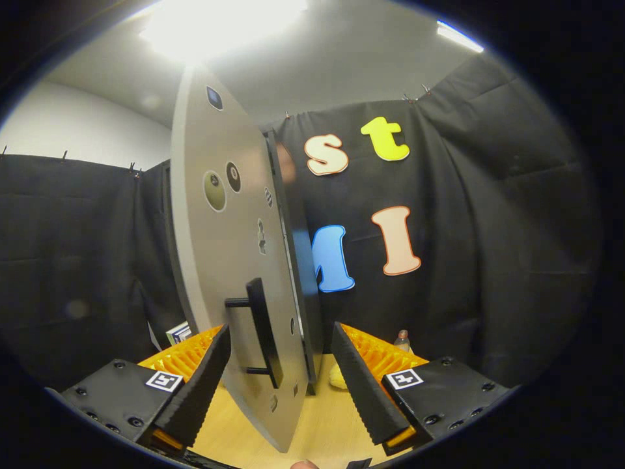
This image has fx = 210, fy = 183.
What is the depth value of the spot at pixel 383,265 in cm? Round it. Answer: 82 cm
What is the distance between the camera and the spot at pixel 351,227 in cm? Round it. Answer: 86 cm
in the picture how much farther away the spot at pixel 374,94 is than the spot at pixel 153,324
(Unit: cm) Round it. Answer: 76 cm
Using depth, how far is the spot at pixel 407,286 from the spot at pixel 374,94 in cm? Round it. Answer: 206 cm
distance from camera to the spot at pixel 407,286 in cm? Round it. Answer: 80 cm
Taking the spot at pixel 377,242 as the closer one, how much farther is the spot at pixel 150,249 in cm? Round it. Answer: 14 cm
